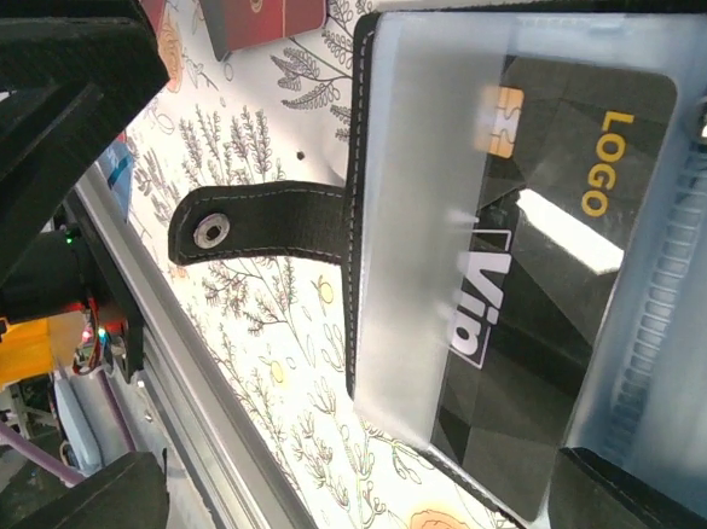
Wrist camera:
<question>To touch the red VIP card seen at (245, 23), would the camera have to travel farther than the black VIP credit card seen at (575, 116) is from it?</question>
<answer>yes</answer>
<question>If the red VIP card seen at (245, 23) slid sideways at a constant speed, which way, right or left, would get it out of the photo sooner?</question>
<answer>left</answer>
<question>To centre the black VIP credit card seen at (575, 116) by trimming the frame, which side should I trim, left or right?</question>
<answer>left</answer>
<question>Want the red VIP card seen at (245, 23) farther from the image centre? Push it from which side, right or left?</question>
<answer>right</answer>
